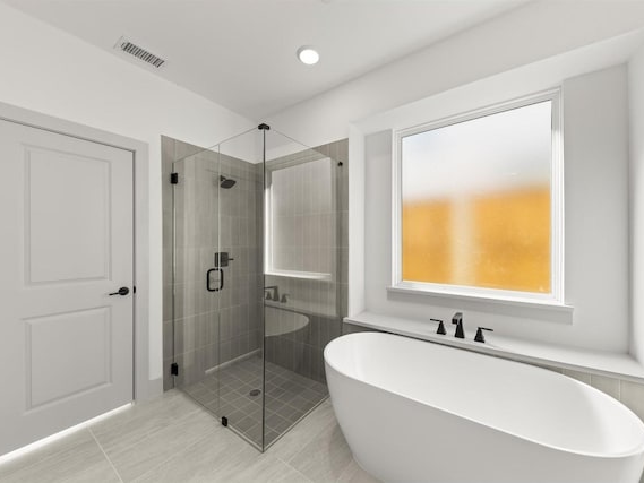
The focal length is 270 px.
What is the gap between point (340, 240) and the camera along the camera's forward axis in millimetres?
2416

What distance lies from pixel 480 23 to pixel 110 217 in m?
2.90

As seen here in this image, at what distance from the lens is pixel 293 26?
1.77 meters

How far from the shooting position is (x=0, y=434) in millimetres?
1629

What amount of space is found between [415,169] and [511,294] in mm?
1224

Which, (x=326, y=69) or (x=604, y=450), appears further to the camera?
(x=326, y=69)

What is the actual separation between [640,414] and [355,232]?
195 cm

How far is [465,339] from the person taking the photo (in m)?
1.77

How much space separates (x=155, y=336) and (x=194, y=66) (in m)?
2.25

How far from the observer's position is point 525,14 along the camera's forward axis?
60.0 inches

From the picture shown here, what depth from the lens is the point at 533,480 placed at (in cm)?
95

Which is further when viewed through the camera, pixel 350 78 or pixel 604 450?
pixel 350 78

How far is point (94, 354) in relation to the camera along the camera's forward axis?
78.8 inches

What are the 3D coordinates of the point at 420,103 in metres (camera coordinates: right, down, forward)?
(0.74, -1.03, 1.97)

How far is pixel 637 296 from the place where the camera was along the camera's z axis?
1.38m

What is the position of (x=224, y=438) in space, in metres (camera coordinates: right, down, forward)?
(-0.64, 1.30, 1.79)

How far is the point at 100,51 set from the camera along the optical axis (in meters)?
2.01

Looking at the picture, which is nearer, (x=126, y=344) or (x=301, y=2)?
(x=301, y=2)

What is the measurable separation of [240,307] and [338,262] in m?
0.91

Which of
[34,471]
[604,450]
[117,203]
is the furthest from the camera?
[117,203]

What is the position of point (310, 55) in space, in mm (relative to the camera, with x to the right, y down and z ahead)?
(-79, -1379, 1988)

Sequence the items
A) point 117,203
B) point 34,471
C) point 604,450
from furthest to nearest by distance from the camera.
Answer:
point 117,203 > point 34,471 > point 604,450

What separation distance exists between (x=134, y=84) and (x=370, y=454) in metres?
3.06
